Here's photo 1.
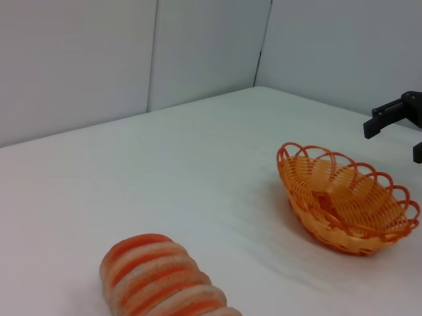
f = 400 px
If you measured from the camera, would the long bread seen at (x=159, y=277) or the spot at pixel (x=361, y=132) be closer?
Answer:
The long bread seen at (x=159, y=277)
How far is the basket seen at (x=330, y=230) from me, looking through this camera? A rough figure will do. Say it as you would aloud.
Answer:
Thirty-four centimetres
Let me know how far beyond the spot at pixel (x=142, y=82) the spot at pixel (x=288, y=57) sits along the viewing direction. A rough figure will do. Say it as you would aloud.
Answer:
Twenty-eight centimetres
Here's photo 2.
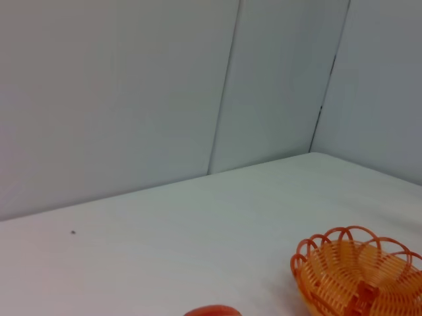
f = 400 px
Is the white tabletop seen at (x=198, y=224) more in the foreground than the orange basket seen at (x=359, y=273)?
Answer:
No
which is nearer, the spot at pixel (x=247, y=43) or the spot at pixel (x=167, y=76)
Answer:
The spot at pixel (x=167, y=76)
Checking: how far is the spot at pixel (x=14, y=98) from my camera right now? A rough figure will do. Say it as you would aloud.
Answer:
Thirty-eight centimetres
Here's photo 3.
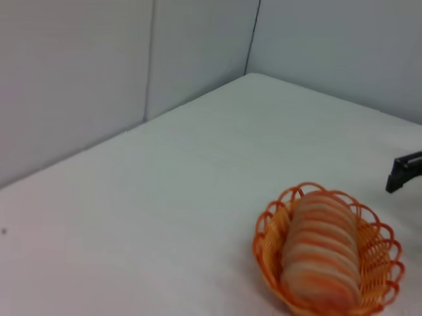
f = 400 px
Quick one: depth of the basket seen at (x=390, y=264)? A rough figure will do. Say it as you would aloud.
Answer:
Thirty-six centimetres
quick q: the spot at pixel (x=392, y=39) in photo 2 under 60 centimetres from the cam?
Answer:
No
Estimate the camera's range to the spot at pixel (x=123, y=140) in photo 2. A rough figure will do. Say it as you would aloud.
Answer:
Forty-nine centimetres
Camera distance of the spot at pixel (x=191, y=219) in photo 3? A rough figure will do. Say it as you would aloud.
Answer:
Forty-two centimetres
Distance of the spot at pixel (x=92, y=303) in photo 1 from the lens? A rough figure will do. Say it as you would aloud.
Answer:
Twenty-six centimetres
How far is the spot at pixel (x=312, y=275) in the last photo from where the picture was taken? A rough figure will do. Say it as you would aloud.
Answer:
Thirty-two centimetres
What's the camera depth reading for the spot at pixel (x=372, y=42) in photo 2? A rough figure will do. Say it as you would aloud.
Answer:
Eighty-one centimetres
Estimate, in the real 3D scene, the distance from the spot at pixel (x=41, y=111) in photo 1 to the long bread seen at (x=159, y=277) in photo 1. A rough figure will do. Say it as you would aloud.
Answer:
Thirty-one centimetres
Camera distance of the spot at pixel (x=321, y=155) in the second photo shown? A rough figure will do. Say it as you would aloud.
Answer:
Eighty-nine centimetres
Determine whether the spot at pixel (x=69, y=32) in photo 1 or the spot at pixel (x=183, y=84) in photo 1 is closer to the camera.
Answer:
The spot at pixel (x=69, y=32) in photo 1
